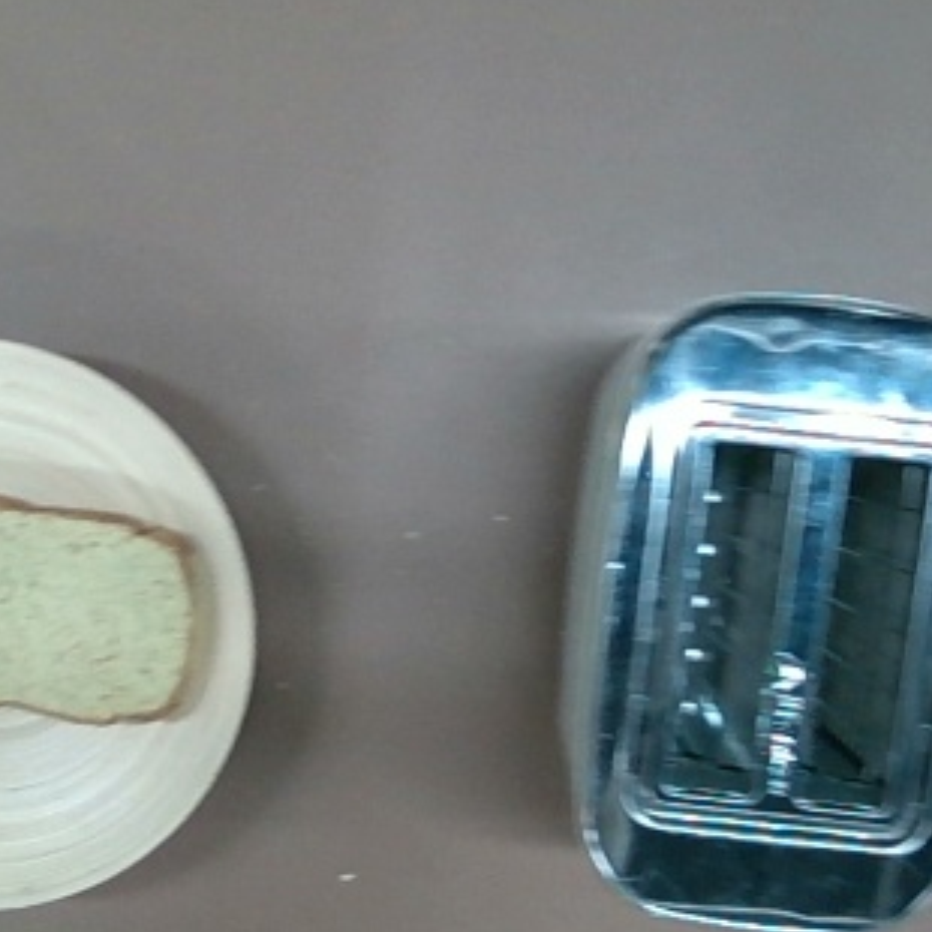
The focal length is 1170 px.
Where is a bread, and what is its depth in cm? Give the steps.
Position in the image: (73, 620)
Opposite edges: (52, 716), (75, 513)
Apparent size = √((75 - 52)² + (716 - 513)²) = 204 px
True size ≈ 10.8 cm
Depth = focal length · true size / apparent size = 1170 · 10.8 / 204 = 61.9 cm
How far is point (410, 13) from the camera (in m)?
0.60
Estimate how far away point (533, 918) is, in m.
0.65
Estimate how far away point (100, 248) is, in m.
0.62
